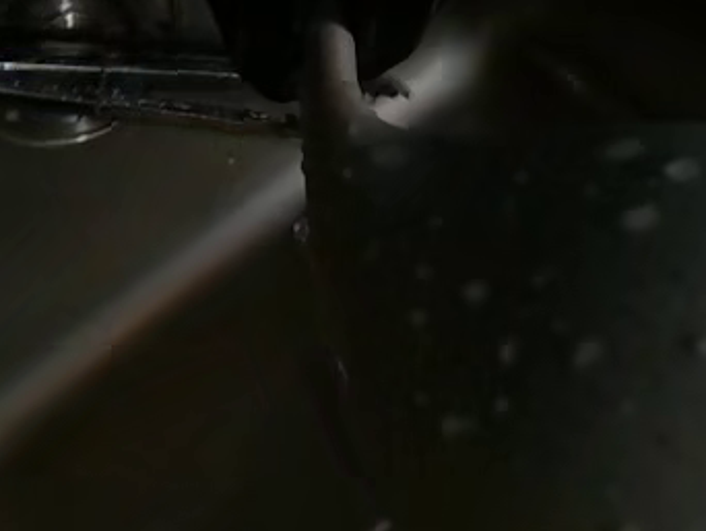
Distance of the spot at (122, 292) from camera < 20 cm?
Nope
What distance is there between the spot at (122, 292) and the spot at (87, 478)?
Estimated: 0.096 m.
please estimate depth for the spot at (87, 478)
About 0.411 m.
